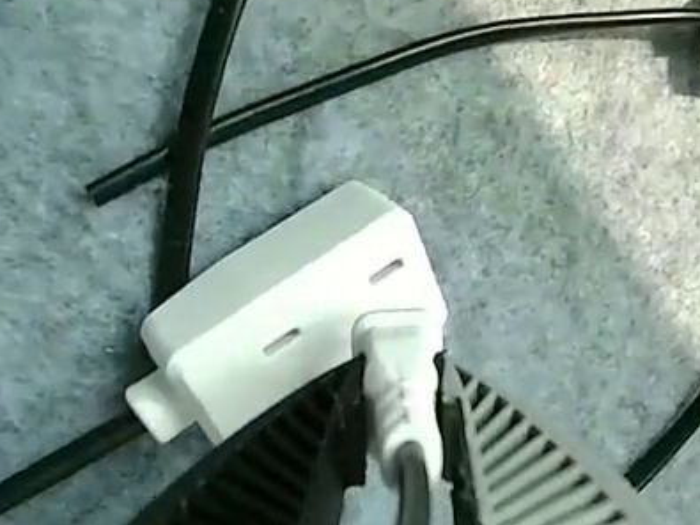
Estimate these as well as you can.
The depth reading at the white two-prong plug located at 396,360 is 12.4 cm.
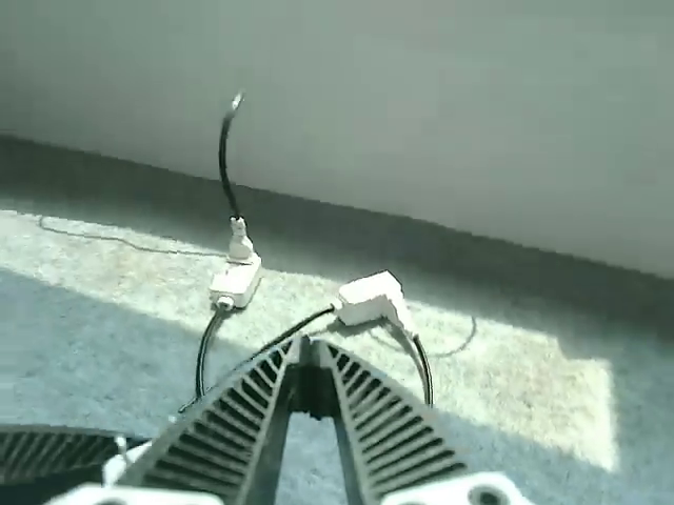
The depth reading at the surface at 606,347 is 36.8 cm.
